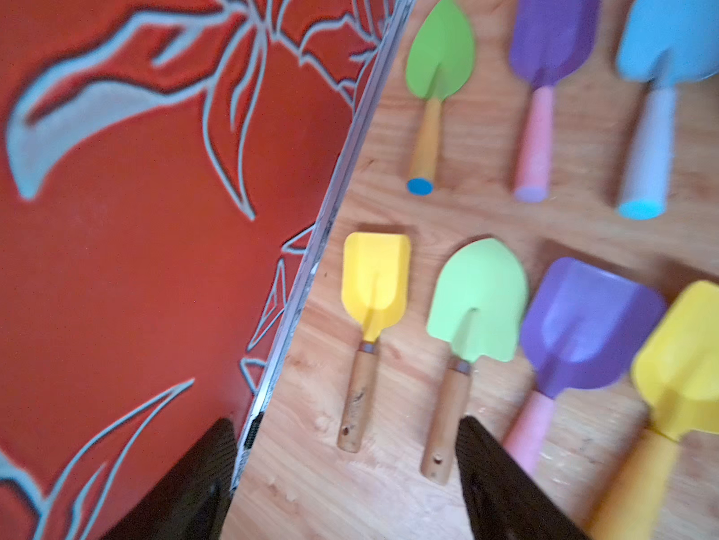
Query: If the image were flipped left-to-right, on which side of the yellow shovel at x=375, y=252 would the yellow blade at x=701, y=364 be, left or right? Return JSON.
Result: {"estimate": "left"}
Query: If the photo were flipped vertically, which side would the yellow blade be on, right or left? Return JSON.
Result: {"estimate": "right"}
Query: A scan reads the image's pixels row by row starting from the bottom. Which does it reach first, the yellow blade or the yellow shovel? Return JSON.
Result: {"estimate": "the yellow blade"}
